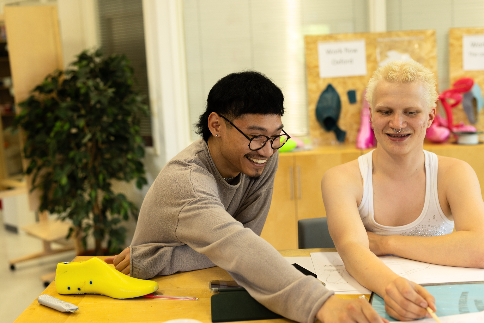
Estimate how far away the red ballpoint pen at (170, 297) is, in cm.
107.7
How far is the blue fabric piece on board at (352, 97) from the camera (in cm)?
310.4
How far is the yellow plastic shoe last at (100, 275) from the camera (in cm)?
110.0
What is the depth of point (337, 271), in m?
1.17
